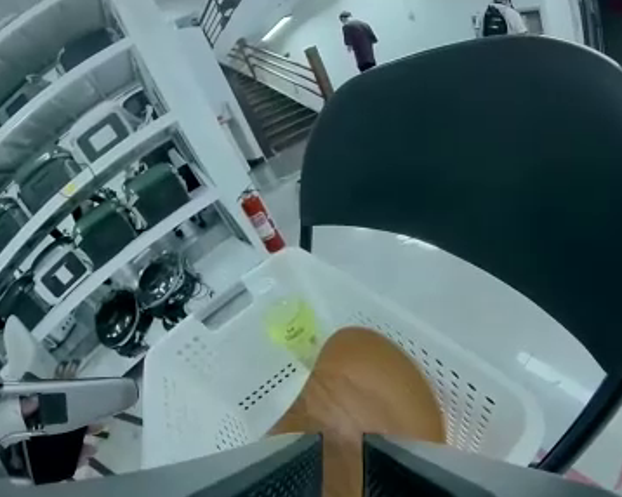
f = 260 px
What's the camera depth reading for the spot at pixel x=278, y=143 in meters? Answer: 3.90
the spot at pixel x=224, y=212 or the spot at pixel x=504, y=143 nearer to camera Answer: spot at pixel x=504, y=143
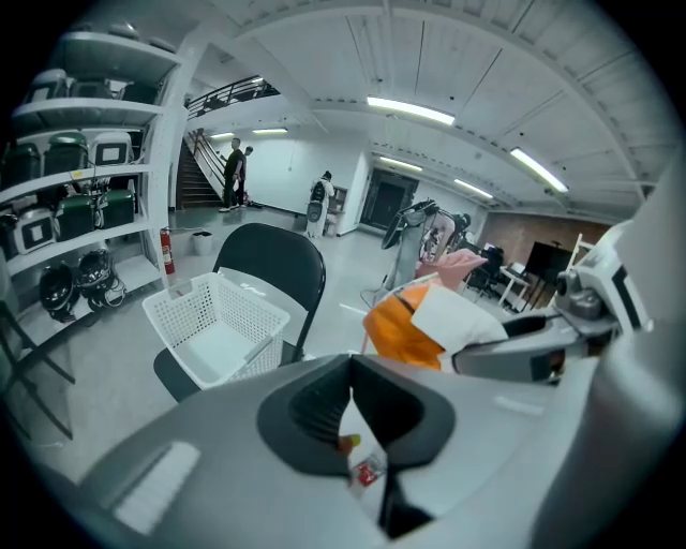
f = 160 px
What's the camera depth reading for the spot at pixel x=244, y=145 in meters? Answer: 3.75
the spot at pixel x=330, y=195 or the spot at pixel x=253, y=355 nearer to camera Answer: spot at pixel x=253, y=355
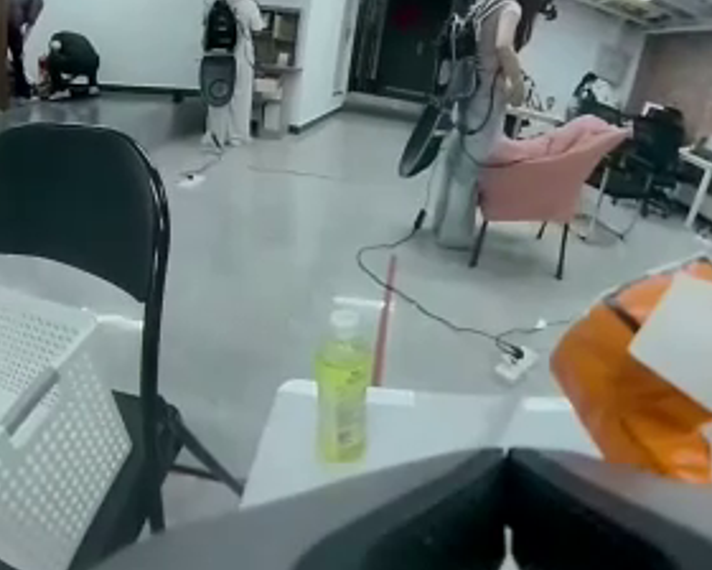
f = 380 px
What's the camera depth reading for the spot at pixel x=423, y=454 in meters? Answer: 0.51
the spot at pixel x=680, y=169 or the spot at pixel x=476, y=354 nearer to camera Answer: spot at pixel x=476, y=354
